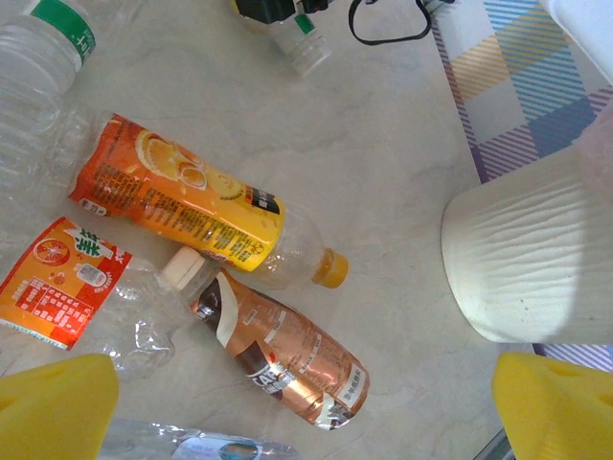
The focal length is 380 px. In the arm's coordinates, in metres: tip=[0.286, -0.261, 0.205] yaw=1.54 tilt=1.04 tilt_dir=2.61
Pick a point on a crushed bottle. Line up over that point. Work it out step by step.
Crushed bottle: pixel (72, 282)
Where the gripper would land: (131, 381)
Error right in the picture: about -0.038 m
Error up in the picture: about 0.044 m
Picture right, in the arm's axes = (cos(yaw), sin(yaw)) = (cos(1.54), sin(1.54)) = (0.031, 1.000)
Picture up, in the arm's axes = (-sin(yaw), cos(yaw)) = (-1.000, 0.031)
Move = error right * picture right + error up * picture up = -0.038 * (0.031, 1.000) + 0.044 * (-1.000, 0.031) = (-0.045, -0.037) m
New position = tip + move = (0.286, -0.261) + (-0.045, -0.037) = (0.241, -0.298) m
Length of the move = sqrt((-0.045)^2 + (-0.037)^2) = 0.058 m
Lined up before moving (within 0.02 m)? 0.058 >= 0.02, so no
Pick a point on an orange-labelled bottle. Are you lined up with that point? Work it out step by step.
Orange-labelled bottle: pixel (182, 206)
Where the gripper would land: (131, 381)
Error right in the picture: about 0.010 m
Error up in the picture: about 0.097 m
Picture right, in the arm's axes = (cos(yaw), sin(yaw)) = (cos(1.54), sin(1.54)) = (0.031, 1.000)
Picture up, in the arm's axes = (-sin(yaw), cos(yaw)) = (-1.000, 0.031)
Move = error right * picture right + error up * picture up = 0.010 * (0.031, 1.000) + 0.097 * (-1.000, 0.031) = (-0.097, 0.013) m
New position = tip + move = (0.286, -0.261) + (-0.097, 0.013) = (0.189, -0.248) m
Length of the move = sqrt((-0.097)^2 + 0.013^2) = 0.098 m
Lined up (within 0.02 m)? 0.098 >= 0.02, so no
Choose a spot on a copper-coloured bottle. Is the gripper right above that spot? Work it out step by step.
Copper-coloured bottle: pixel (278, 350)
Where the gripper would land: (131, 381)
Error right in the picture: about 0.086 m
Error up in the picture: about 0.020 m
Picture right, in the arm's axes = (cos(yaw), sin(yaw)) = (cos(1.54), sin(1.54)) = (0.031, 1.000)
Picture up, in the arm's axes = (-sin(yaw), cos(yaw)) = (-1.000, 0.031)
Move = error right * picture right + error up * picture up = 0.086 * (0.031, 1.000) + 0.020 * (-1.000, 0.031) = (-0.017, 0.087) m
New position = tip + move = (0.286, -0.261) + (-0.017, 0.087) = (0.269, -0.174) m
Length of the move = sqrt((-0.017)^2 + 0.087^2) = 0.089 m
Lined up (within 0.02 m)? 0.089 >= 0.02, so no
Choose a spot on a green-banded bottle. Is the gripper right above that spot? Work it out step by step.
Green-banded bottle: pixel (38, 67)
Where the gripper would land: (131, 381)
Error right in the picture: about -0.077 m
Error up in the picture: about 0.162 m
Picture right, in the arm's axes = (cos(yaw), sin(yaw)) = (cos(1.54), sin(1.54)) = (0.031, 1.000)
Picture up, in the arm's axes = (-sin(yaw), cos(yaw)) = (-1.000, 0.031)
Move = error right * picture right + error up * picture up = -0.077 * (0.031, 1.000) + 0.162 * (-1.000, 0.031) = (-0.164, -0.072) m
New position = tip + move = (0.286, -0.261) + (-0.164, -0.072) = (0.122, -0.333) m
Length of the move = sqrt((-0.164)^2 + (-0.072)^2) = 0.179 m
Lined up (within 0.02 m)? 0.179 >= 0.02, so no
